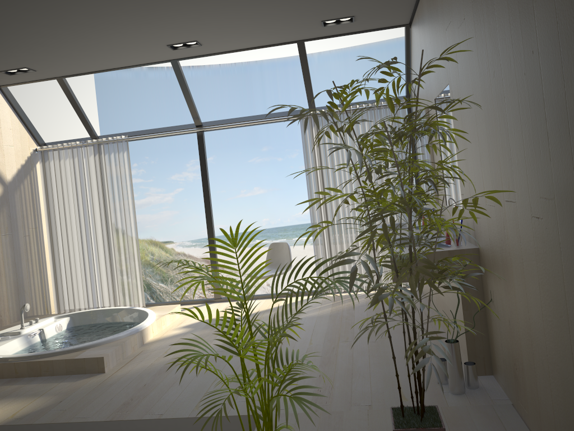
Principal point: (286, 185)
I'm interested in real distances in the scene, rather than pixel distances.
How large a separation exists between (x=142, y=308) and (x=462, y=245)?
11.5ft

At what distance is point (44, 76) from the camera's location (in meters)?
5.41

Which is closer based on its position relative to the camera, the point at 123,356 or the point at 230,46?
the point at 123,356

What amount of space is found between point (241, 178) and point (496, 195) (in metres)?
13.9

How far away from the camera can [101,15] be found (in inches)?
152

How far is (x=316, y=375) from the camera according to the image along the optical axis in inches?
130

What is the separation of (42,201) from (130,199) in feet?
3.81

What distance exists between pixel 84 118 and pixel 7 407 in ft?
11.4

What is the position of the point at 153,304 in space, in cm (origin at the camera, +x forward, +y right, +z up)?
(603, -163, -144)

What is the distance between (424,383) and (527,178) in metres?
0.92

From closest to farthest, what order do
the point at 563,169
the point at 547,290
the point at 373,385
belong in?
the point at 563,169 < the point at 547,290 < the point at 373,385

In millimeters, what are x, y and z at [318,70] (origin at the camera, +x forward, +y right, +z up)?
(16000, 1021, 3694)

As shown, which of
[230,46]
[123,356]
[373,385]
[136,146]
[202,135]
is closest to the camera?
[373,385]

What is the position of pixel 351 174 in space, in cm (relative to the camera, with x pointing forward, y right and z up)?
(556, 73, 12)

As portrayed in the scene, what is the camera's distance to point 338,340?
3.97 metres

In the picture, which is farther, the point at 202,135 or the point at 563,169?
the point at 202,135

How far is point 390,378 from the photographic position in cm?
312

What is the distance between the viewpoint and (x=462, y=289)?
1.80 meters

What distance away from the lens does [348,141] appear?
558 centimetres

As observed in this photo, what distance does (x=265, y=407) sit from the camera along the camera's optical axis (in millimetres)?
2012

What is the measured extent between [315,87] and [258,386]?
48.1ft

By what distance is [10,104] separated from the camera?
5762mm

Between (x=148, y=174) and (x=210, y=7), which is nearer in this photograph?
(x=210, y=7)
